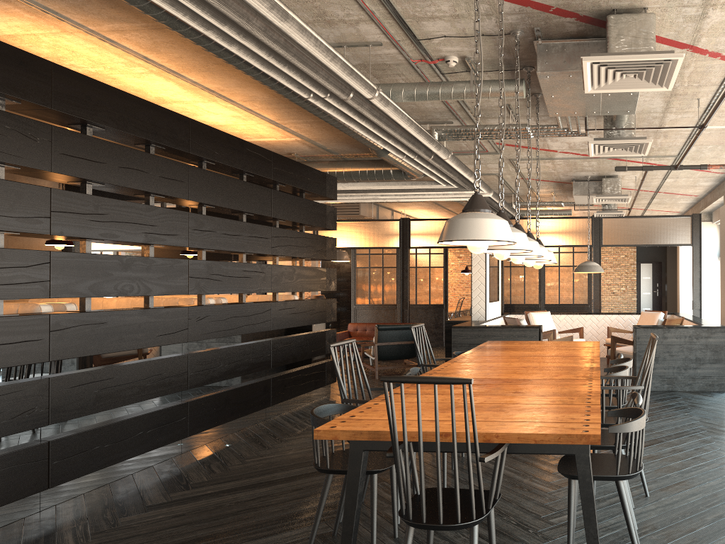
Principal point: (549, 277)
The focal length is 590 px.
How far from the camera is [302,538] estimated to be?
318 centimetres

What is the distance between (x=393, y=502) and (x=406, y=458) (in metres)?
1.13

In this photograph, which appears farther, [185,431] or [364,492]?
[185,431]

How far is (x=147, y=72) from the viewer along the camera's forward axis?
4.78 m

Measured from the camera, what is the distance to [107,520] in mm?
3434

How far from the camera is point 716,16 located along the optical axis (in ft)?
12.5

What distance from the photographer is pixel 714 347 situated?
747 centimetres

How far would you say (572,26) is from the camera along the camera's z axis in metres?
3.96

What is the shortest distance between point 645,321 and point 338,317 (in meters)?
11.6

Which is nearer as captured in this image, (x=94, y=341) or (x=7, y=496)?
(x=7, y=496)

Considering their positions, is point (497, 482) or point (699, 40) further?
point (699, 40)

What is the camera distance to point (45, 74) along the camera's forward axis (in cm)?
357

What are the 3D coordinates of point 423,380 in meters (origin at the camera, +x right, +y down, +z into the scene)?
(-0.46, 0.38, 2.16)

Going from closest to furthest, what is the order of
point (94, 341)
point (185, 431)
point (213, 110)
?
1. point (94, 341)
2. point (185, 431)
3. point (213, 110)

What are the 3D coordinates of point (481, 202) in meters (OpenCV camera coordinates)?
(-0.31, -0.34, 2.66)

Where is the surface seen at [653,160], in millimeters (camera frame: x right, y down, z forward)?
(1461, -1647, 8259)

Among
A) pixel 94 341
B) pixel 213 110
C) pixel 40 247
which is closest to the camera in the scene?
pixel 94 341

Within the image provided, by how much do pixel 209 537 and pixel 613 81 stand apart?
3624 mm

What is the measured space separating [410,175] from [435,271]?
583 cm

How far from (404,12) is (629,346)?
5.98 meters

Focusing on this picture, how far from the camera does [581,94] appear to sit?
15.2ft

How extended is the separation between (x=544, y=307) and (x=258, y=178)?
25.1ft

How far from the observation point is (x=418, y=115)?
6.01 m
